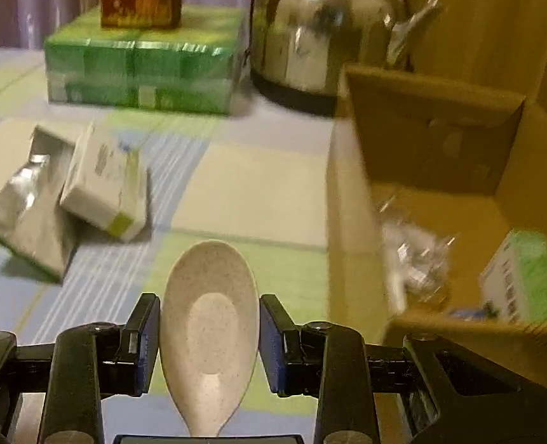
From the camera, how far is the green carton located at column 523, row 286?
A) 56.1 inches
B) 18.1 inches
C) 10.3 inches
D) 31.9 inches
C) 10.3 inches
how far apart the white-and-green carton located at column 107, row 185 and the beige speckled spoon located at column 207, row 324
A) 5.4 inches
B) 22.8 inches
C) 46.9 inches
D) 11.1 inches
D) 11.1 inches
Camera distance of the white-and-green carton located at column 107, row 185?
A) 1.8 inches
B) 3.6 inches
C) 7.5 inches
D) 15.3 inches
D) 15.3 inches
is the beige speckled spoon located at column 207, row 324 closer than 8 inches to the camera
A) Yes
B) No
A) Yes
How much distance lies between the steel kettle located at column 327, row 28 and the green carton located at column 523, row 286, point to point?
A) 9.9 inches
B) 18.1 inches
B) 18.1 inches
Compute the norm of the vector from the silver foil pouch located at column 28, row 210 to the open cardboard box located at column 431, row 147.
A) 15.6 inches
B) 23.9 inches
A) 15.6 inches
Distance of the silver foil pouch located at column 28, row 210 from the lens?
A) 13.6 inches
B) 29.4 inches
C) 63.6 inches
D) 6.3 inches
A) 13.6 inches
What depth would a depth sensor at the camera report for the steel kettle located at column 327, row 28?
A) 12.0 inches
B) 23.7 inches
B) 23.7 inches
